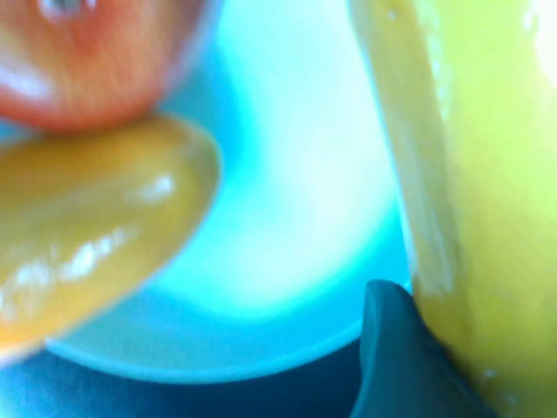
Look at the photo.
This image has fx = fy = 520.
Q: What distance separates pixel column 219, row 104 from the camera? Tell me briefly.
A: Roughly 17.4 cm from the viewpoint.
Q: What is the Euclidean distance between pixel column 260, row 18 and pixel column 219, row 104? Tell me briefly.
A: Roughly 3.0 cm in a straight line.
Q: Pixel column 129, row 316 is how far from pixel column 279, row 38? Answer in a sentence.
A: I get 11.4 cm.
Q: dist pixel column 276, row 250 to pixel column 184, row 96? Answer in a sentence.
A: That's roughly 6.3 cm.
